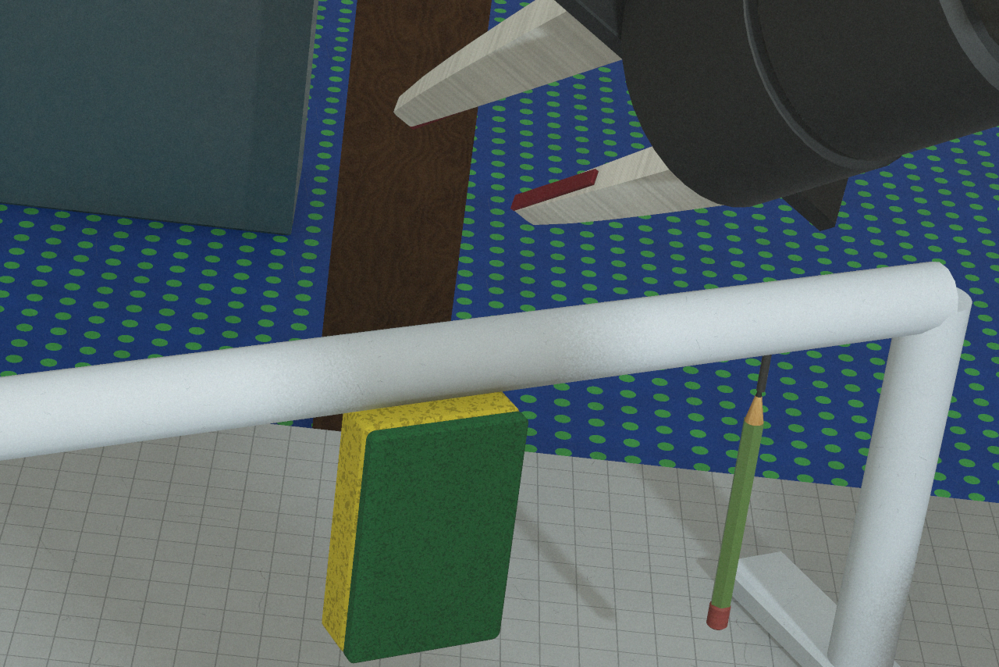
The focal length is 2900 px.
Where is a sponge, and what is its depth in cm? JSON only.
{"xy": [423, 525], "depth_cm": 95.3}
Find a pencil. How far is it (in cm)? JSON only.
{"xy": [736, 515], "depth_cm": 104.7}
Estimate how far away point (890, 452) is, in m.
1.06
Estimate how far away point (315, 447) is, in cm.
123.6
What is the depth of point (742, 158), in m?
0.69
